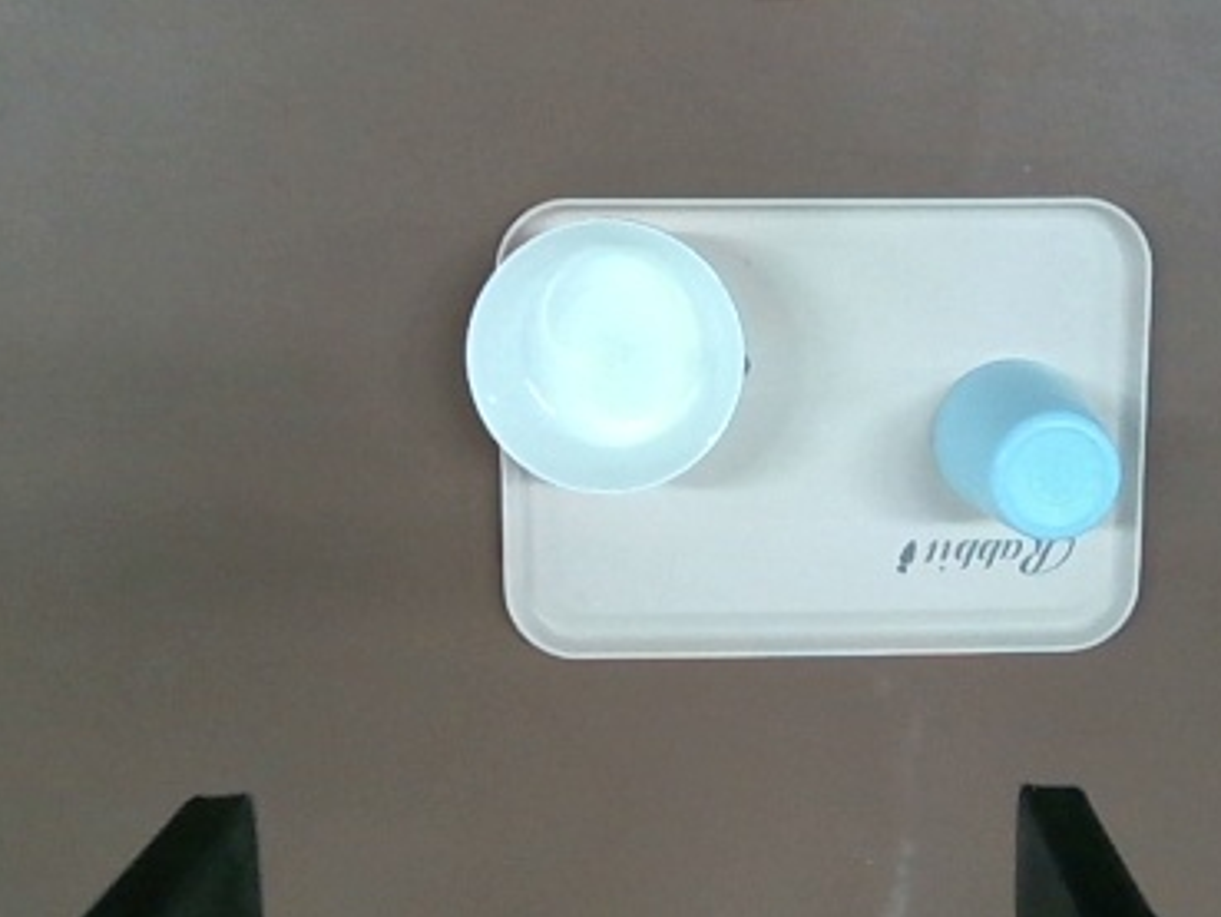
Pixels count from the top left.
To keep a napkin apart from the light blue cup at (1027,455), which side of the photo, right or left, should it be placed on?
Options: right | left
-> left
To slide the light blue cup to the nearest side edge of the photo, which way should it move, right or left?
Options: left | right
-> right
